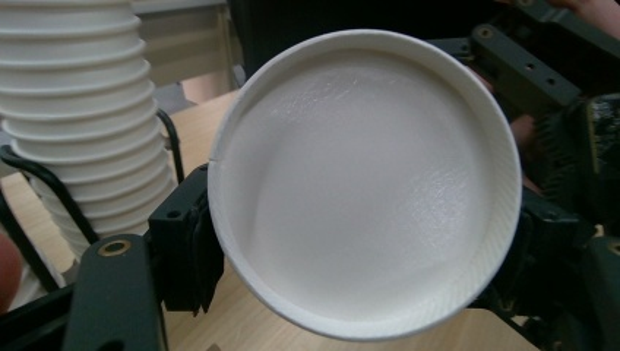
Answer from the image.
For the log: distance between the point at (559, 165) and the point at (470, 234)? Measure in millimetres. Answer in JSON.
Answer: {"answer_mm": 77}
Could you work out the distance between the point at (165, 217) and the point at (354, 132)? Measure in millimetres. Answer in JSON.
Answer: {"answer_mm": 49}
Between the point at (361, 247) and the point at (126, 107), how far is it? Measure in millimetres. Answer in JSON.
Answer: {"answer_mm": 179}
Range to the point at (361, 247)? Measure in millimetres. Answer in JSON.
Answer: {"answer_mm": 78}
the point at (126, 107) vs the point at (470, 234), which is further away
Answer in JSON.
Answer: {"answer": "point at (126, 107)"}
Tell me which of the point at (165, 217) and the point at (559, 165) sits nearer to the lens. Answer in JSON.
Answer: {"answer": "point at (165, 217)"}
